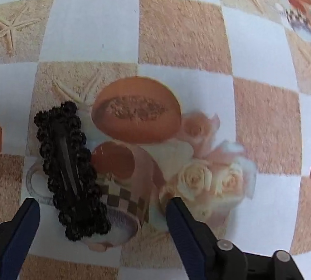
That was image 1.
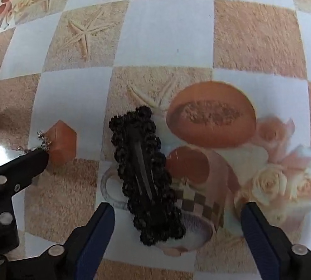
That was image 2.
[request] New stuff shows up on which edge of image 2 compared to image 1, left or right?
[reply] left
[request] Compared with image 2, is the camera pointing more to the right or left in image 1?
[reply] right
